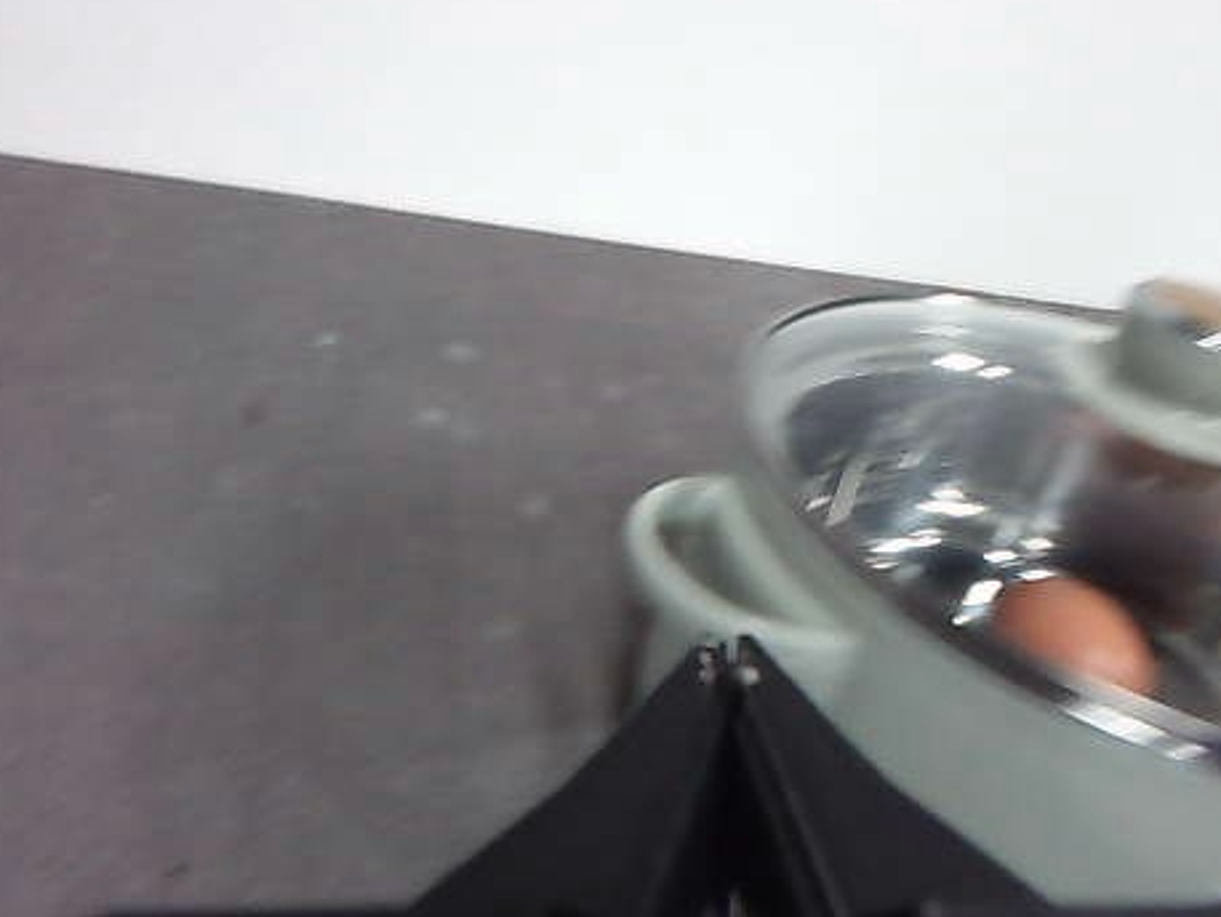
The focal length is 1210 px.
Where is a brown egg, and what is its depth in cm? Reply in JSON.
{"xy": [1078, 633], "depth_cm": 37.2}
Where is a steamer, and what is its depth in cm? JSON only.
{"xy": [921, 699], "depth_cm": 27.2}
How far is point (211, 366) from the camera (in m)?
0.561
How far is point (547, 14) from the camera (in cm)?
75.6
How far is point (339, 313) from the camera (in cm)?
63.9
